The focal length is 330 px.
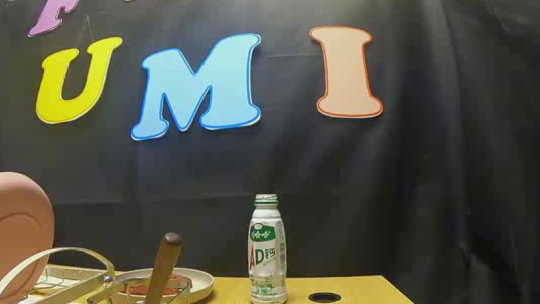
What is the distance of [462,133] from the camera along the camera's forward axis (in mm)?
733

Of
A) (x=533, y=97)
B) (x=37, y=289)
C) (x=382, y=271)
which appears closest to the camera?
(x=37, y=289)

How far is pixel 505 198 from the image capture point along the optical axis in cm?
56.8

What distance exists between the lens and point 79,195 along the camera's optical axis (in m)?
0.76

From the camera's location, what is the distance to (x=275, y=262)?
46.3 cm

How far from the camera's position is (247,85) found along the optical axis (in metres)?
0.78

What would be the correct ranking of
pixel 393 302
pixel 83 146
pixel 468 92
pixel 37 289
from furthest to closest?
pixel 83 146 > pixel 468 92 > pixel 37 289 > pixel 393 302

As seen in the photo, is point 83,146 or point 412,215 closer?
point 412,215

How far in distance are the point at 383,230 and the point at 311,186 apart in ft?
0.64

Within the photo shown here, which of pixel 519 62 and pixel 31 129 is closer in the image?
pixel 519 62

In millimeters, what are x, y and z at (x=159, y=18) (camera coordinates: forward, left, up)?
(892, 332, 482)

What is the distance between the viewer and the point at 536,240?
0.46 metres

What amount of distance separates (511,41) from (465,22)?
0.20 m

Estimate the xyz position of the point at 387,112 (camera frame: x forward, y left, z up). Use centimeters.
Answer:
(74.7, -27.3, 11.7)

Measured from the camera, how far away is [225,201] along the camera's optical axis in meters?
0.71

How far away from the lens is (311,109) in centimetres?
74.8

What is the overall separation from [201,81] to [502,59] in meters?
0.72

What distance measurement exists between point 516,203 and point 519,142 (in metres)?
0.15

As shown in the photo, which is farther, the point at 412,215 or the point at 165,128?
the point at 165,128

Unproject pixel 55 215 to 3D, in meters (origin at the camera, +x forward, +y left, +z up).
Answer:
(0.751, 0.589, -0.162)

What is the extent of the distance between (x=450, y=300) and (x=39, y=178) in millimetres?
1165

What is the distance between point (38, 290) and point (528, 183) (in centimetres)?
97.0

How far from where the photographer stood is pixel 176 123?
0.78 meters
